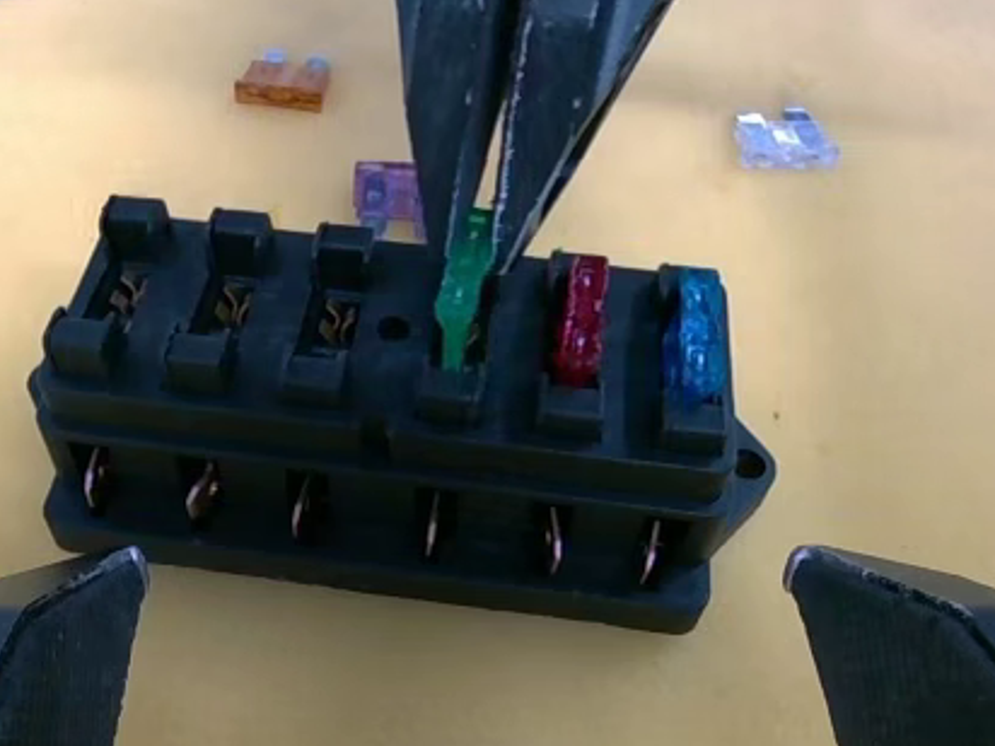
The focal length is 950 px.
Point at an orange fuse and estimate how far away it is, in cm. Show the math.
Location: (286, 83)
Endpoints: (240, 77), (327, 86)
Span in pixels = sqrt((327 - 240)**2 + (86 - 77)**2) = 87 px
True span ~ 2.0 cm
Distance = focal length * true span / span in pixels = 950 * 2.0 / 87 = 21.8 cm
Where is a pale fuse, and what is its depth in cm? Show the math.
Location: (783, 138)
Endpoints: (735, 138), (829, 138)
Span in pixels = 829 - 735 = 94 px
True span ~ 2.1 cm
Distance = focal length * true span / span in pixels = 950 * 2.1 / 94 = 21.2 cm
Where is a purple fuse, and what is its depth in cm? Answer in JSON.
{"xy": [387, 189], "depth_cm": 19.4}
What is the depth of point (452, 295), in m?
0.125
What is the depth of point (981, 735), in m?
0.070
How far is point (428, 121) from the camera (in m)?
0.121
